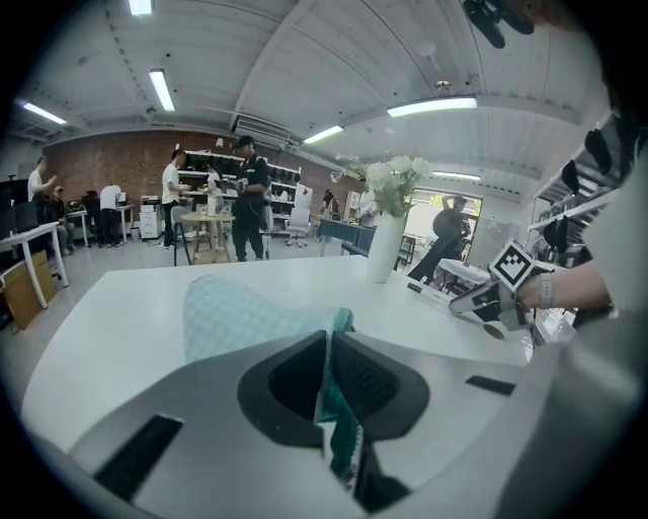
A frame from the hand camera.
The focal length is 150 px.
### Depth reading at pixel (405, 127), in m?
around 2.27 m

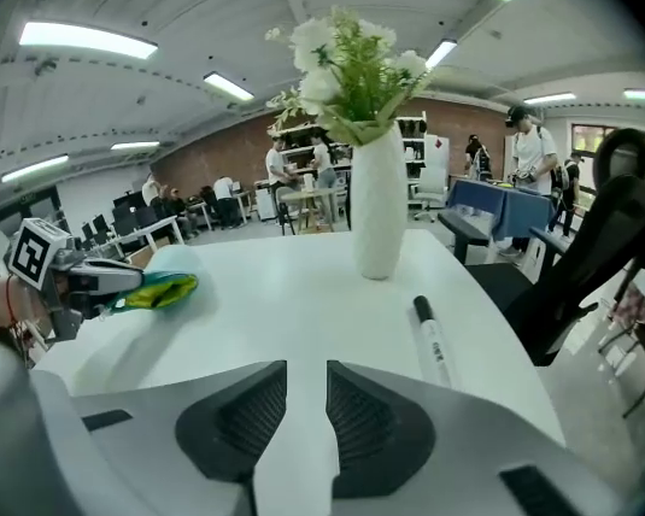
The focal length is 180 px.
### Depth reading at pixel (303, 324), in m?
around 0.20 m

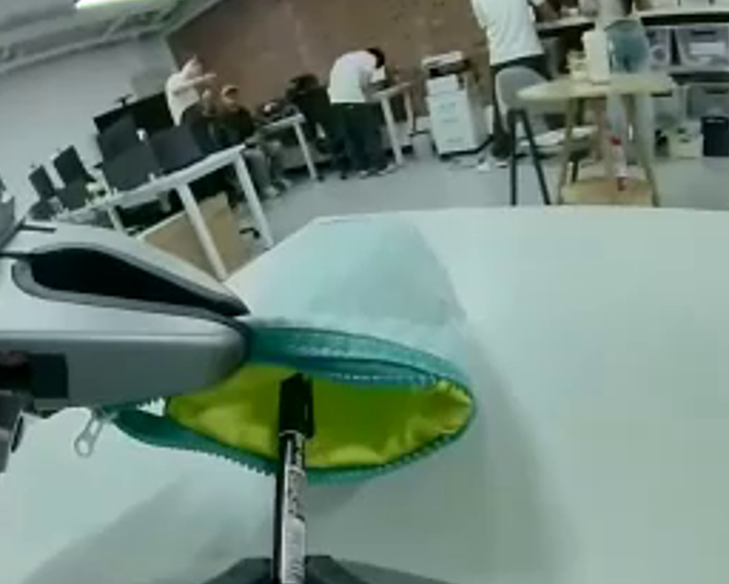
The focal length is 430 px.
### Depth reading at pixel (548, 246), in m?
around 0.36 m

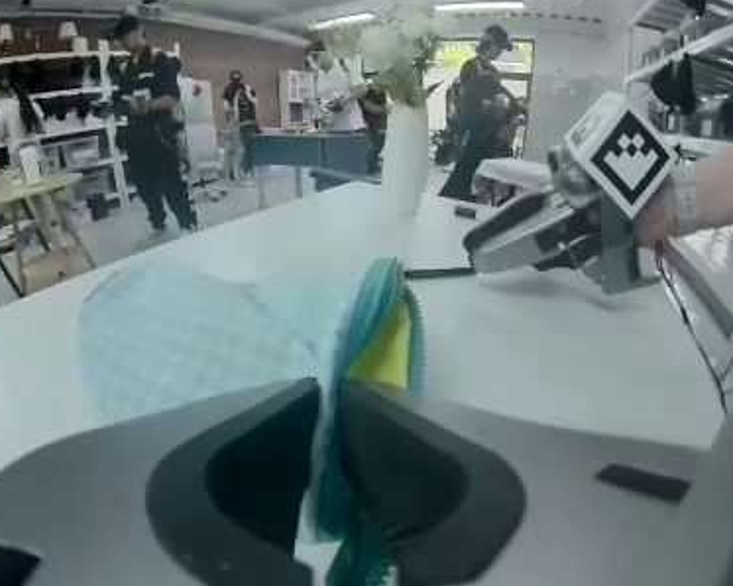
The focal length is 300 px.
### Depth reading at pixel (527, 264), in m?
around 0.25 m

